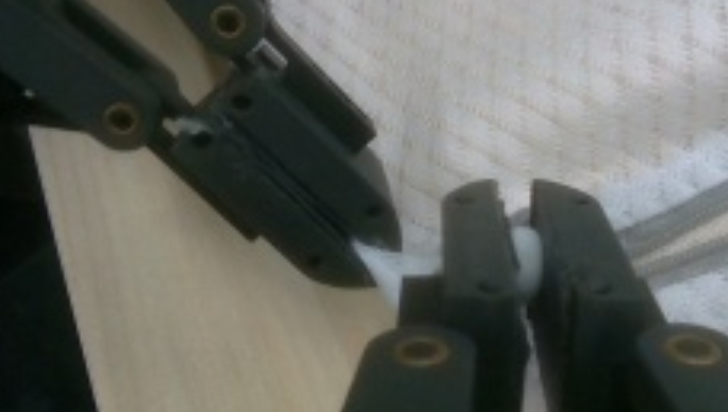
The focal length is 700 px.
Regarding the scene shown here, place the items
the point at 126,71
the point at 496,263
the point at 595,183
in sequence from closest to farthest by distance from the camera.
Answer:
the point at 496,263 < the point at 126,71 < the point at 595,183

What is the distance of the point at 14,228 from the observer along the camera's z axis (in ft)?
0.769

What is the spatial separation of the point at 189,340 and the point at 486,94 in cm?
8.0

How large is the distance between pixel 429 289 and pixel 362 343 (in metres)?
0.062

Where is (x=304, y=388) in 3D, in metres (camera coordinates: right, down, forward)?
(-0.011, 0.036, 0.141)

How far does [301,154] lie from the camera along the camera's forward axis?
0.112 metres

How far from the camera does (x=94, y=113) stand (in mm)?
106

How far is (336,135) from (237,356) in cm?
5.4

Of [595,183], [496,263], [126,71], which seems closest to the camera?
[496,263]

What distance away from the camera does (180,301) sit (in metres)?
0.153

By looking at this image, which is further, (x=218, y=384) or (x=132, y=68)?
(x=218, y=384)

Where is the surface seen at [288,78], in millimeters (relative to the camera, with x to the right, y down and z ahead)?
(-12, -21, 116)

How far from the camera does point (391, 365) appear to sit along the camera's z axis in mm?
66

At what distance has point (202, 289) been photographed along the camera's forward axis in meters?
0.152

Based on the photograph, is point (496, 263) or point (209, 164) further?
point (209, 164)

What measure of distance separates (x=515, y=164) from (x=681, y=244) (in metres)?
0.035

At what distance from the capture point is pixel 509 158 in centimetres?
13.8

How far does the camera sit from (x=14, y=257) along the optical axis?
230mm

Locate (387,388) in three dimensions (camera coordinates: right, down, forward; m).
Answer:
(0.002, 0.016, 0.063)

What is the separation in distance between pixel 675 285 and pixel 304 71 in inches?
3.03

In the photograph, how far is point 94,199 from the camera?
0.164m

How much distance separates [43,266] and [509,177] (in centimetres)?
15.5
